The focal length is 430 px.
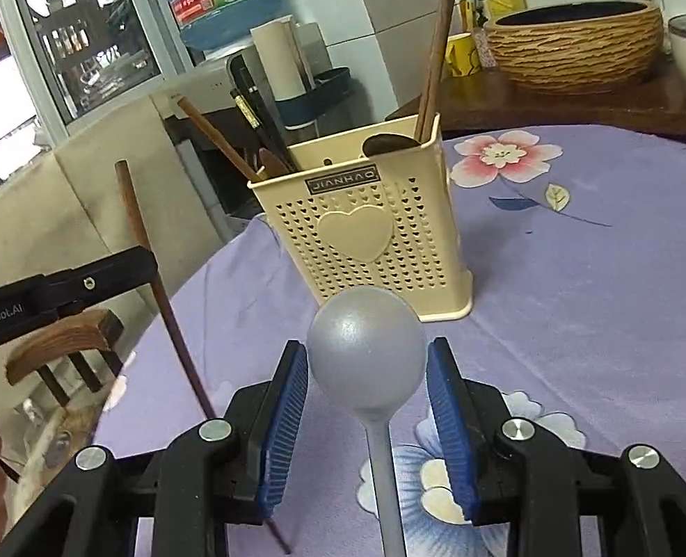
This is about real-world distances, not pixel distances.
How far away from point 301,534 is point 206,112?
0.907 meters

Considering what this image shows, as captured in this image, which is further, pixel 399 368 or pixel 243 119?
pixel 243 119

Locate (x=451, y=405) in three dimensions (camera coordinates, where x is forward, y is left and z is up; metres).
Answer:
(0.092, -0.024, -0.029)

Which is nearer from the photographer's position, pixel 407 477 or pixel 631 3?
pixel 407 477

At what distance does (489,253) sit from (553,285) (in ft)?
0.269

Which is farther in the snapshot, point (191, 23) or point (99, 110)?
point (99, 110)

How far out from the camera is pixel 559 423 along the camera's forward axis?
0.763 ft

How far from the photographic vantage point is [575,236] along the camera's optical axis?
362 mm

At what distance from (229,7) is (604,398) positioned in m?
0.958

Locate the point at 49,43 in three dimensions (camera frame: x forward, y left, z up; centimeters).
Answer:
(81.9, 81.1, 60.4)

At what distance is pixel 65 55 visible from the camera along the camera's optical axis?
33.93 inches

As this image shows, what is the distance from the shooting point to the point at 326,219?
0.309m

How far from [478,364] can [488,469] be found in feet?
0.782

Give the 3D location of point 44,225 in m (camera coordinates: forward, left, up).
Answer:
(0.843, 0.723, 0.109)

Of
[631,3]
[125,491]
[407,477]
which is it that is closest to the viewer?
[125,491]

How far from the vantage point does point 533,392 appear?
0.260 meters

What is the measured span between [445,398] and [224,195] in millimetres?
1123

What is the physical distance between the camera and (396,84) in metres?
0.902

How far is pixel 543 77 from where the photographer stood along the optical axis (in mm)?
644

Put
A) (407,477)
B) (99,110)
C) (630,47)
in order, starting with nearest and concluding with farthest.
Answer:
(407,477)
(630,47)
(99,110)

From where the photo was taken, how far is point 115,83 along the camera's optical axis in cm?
96.4

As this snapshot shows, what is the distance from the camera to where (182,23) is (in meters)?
0.812

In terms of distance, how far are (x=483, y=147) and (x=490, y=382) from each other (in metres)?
0.395
